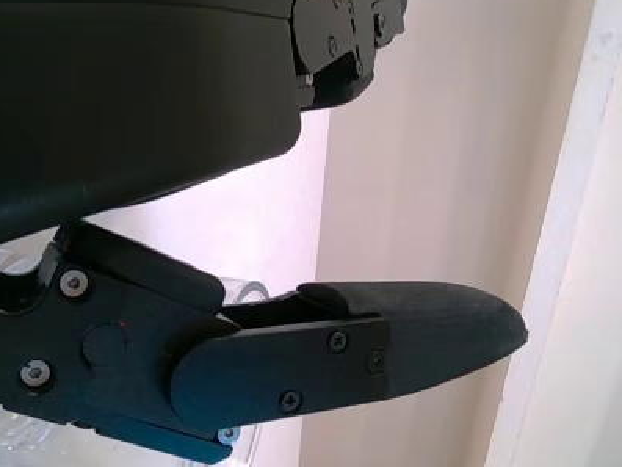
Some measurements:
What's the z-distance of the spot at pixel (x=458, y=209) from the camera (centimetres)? 49.0 centimetres.
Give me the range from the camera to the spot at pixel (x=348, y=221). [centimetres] 50.9 centimetres.
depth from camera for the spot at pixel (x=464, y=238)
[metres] 0.495 metres.
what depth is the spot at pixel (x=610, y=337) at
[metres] 0.488 metres.
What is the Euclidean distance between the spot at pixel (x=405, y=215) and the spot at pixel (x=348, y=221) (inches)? 2.2 inches.
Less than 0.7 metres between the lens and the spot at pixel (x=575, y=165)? Yes.
